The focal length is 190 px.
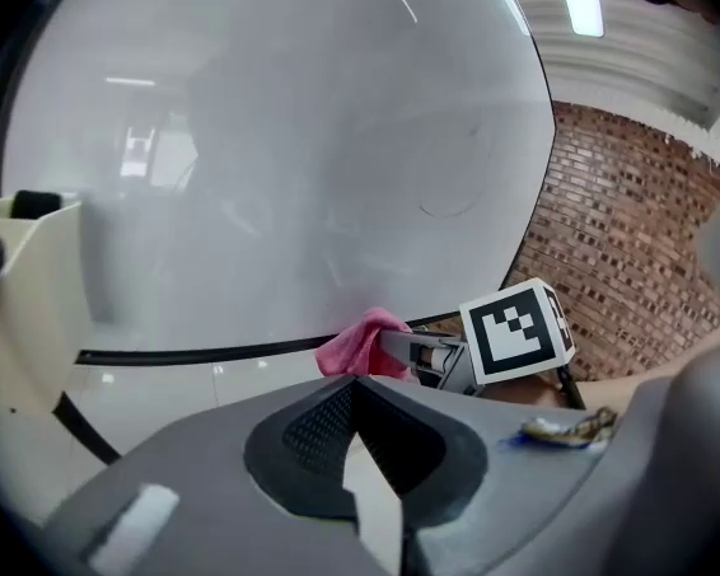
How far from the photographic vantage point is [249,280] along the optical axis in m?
0.20

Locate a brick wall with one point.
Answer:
[626,260]

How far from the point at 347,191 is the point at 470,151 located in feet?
0.76

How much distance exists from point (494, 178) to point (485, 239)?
154 millimetres

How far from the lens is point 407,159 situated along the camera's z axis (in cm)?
21.1

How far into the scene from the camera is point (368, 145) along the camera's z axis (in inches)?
7.22

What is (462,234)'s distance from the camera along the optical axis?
352 millimetres

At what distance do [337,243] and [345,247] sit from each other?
12 mm

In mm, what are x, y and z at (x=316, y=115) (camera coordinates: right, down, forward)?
(-46, -166, 147)

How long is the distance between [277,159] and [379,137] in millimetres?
114

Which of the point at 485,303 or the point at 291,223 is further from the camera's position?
the point at 291,223

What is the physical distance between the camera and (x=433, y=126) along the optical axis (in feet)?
0.64

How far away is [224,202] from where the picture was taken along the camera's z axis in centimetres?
14.9

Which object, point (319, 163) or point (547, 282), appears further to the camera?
point (547, 282)

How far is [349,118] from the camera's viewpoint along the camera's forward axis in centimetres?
15.9

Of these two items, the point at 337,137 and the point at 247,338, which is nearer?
the point at 337,137

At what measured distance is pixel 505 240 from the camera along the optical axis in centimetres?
51.7

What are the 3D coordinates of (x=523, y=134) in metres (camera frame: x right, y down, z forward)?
(0.418, -0.403, 0.313)
